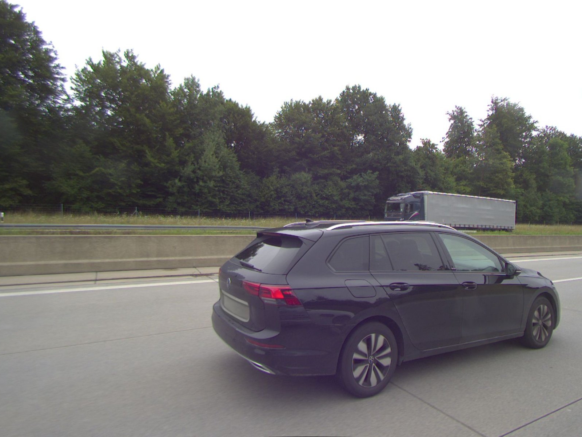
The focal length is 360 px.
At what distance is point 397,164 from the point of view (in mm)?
56074

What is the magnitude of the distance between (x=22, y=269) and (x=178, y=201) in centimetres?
3770

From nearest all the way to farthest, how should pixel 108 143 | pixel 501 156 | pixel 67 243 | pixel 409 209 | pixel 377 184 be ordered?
pixel 67 243
pixel 409 209
pixel 108 143
pixel 377 184
pixel 501 156

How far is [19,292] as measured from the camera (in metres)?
6.96

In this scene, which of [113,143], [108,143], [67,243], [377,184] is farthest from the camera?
[377,184]

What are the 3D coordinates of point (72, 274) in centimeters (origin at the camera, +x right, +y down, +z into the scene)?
(-526, 129, 898)

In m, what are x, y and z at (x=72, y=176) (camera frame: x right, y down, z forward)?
(-23.06, -4.24, 39.35)

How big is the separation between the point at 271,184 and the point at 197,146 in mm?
11012

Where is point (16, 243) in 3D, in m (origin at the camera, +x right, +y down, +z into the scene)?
(-6.49, 0.56, 8.90)

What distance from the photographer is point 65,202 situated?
40.5m

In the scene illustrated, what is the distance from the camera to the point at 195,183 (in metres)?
43.1

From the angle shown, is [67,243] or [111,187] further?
[111,187]

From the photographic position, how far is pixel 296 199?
5307 cm

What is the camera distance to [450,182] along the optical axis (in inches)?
2693

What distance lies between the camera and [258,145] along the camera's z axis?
52.7m

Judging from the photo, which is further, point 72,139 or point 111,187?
point 72,139

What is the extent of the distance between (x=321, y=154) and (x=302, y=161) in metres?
4.69

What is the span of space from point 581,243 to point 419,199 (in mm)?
11818

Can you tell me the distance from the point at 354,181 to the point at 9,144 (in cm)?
4241

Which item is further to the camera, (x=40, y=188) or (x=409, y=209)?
(x=40, y=188)

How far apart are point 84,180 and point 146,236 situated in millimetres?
34762

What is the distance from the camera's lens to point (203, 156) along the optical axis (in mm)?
44193

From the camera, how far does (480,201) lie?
34.3 meters
